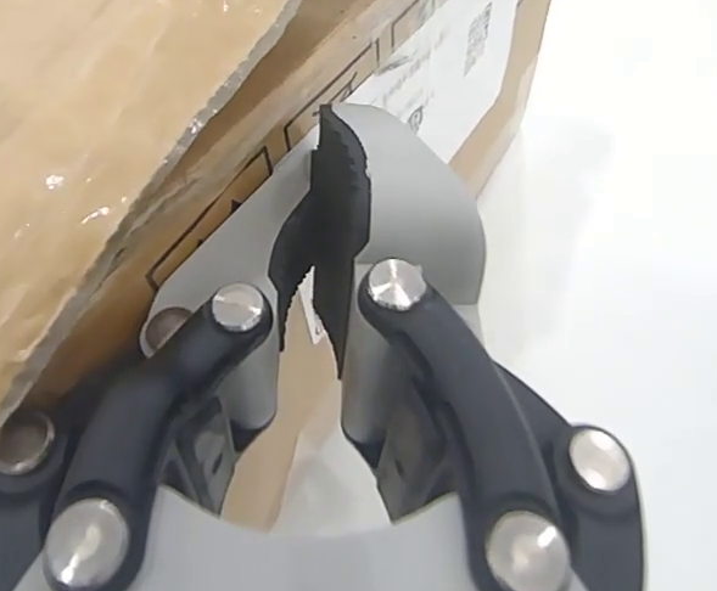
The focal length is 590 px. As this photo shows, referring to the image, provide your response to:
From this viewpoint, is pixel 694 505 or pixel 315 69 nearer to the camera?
pixel 315 69

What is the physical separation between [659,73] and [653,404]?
17.5cm

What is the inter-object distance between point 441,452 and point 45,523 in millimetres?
46

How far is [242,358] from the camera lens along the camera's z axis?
83 mm

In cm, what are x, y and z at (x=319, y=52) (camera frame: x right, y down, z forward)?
(-0.8, -4.6, 10.7)

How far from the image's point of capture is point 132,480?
2.65 inches

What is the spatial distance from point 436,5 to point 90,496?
0.124 m

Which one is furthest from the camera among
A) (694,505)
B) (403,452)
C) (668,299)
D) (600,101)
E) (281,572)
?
(600,101)

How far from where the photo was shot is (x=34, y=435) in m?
0.073

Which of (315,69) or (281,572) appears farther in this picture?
(315,69)

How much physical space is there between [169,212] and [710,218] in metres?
0.256

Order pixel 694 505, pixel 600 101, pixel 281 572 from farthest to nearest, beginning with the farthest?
pixel 600 101 > pixel 694 505 > pixel 281 572

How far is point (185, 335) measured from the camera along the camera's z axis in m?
0.082

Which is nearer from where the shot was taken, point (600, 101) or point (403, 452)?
point (403, 452)

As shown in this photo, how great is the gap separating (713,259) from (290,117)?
22.5cm

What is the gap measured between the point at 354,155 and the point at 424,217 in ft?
0.056

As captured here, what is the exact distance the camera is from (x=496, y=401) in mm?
78

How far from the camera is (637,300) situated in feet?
0.845

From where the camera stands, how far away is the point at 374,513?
0.238 m

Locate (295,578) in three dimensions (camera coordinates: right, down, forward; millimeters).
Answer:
(-7, 27, 63)

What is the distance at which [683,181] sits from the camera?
10.83 inches

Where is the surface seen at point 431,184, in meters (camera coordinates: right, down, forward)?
(0.012, -0.019, 0.101)

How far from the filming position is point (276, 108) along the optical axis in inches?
4.13
